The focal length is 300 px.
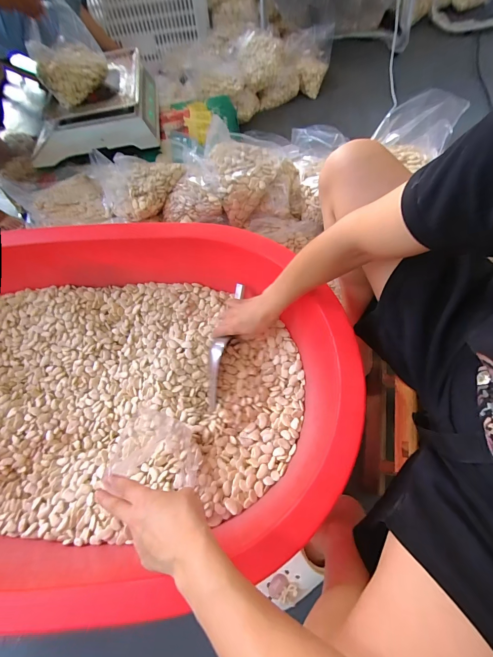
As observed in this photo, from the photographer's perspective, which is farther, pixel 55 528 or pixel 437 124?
pixel 437 124

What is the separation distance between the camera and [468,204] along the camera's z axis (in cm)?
21.2

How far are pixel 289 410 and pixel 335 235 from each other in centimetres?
33.5

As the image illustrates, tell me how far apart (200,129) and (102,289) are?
21.45 inches

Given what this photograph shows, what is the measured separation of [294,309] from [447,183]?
0.365 m

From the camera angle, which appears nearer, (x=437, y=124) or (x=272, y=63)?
(x=437, y=124)

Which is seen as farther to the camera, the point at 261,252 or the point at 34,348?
the point at 34,348

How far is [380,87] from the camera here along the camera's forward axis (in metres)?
1.150

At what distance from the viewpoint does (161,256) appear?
60.3 cm

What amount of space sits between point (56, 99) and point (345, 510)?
1109 mm

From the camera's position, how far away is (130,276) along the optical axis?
66.6cm

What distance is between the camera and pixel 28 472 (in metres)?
0.587

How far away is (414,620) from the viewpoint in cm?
24.2

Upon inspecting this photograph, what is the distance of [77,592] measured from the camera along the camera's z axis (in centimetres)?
34.1

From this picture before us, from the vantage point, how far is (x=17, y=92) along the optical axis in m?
1.284

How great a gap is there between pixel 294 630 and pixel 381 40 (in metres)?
1.746

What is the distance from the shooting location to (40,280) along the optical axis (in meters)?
0.658

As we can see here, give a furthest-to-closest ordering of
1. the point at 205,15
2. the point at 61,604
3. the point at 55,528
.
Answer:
the point at 205,15 > the point at 55,528 > the point at 61,604

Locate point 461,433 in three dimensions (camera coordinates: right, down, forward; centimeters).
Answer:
(22.5, 11.0, 31.0)

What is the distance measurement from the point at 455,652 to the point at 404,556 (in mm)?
73

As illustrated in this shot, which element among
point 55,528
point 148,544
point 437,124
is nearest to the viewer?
point 148,544

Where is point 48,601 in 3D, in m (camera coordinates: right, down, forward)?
(-0.227, 0.314, 0.340)

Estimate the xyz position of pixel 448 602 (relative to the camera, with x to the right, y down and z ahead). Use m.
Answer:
(0.170, 0.230, 0.250)
